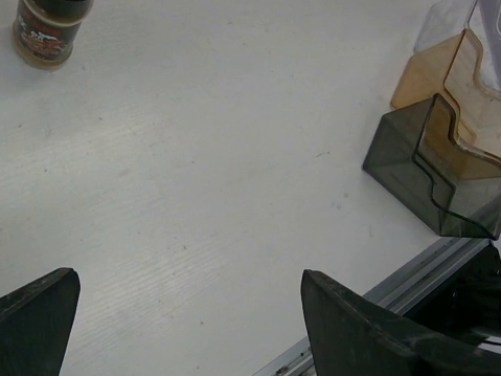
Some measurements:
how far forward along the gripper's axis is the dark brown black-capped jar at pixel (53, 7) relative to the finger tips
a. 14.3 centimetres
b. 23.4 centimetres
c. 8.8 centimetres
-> a
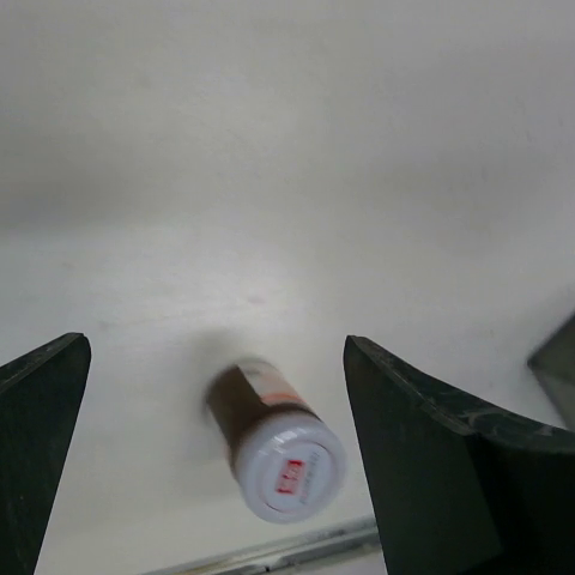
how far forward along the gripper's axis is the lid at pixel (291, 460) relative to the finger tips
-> 0.8 centimetres
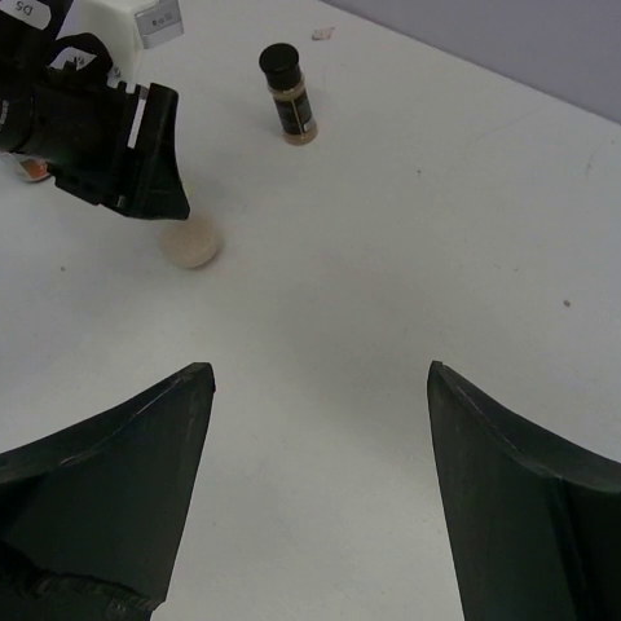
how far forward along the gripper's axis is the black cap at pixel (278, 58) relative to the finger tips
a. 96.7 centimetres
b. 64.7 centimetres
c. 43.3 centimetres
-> c
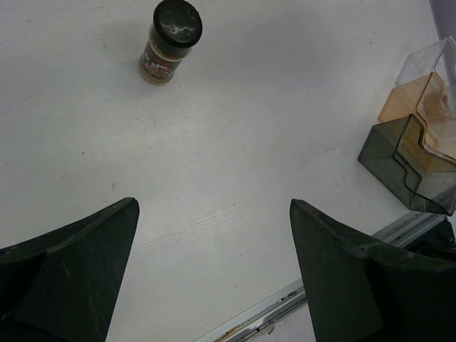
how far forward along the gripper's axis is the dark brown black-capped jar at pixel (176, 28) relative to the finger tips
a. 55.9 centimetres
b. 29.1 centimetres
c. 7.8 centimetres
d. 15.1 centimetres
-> d
